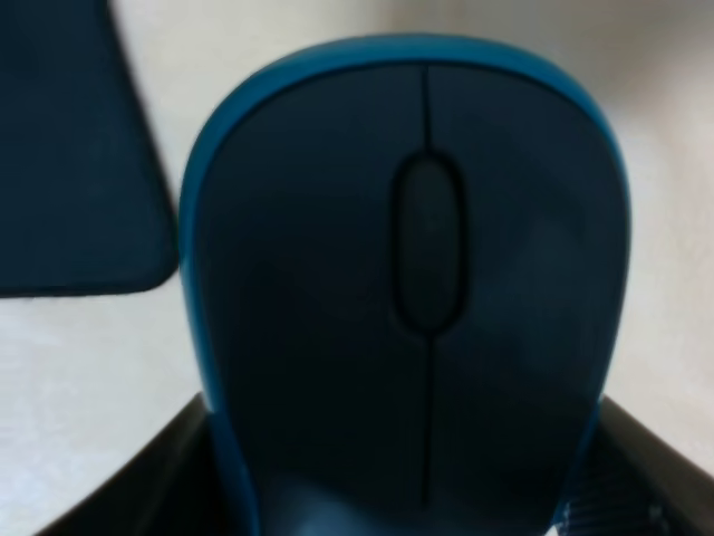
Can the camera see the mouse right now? Yes
